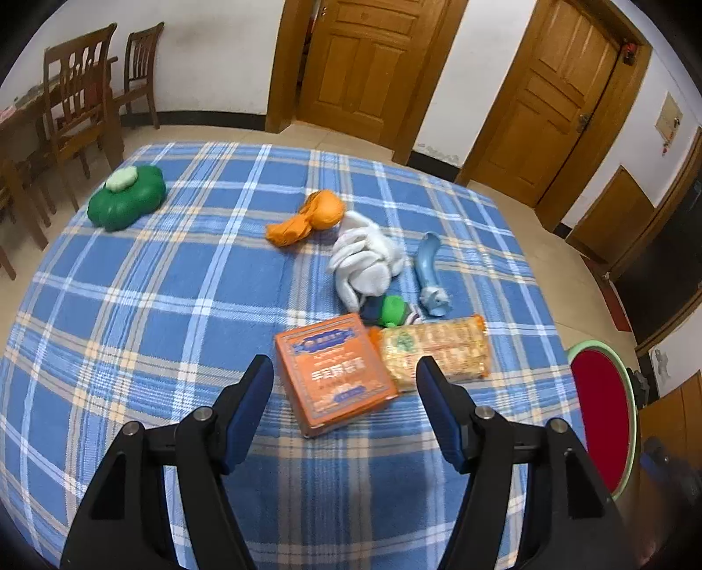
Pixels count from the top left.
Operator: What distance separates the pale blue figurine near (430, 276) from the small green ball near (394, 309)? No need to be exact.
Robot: 0.06 meters
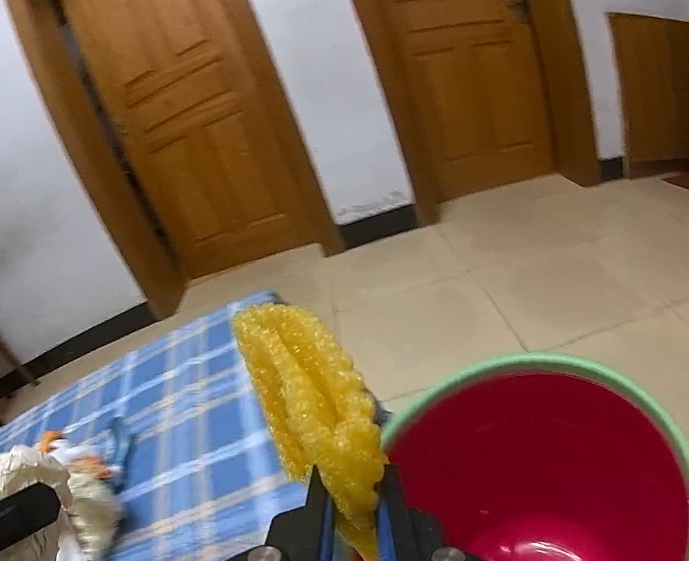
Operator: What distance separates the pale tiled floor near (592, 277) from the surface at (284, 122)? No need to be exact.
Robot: 1.29 meters
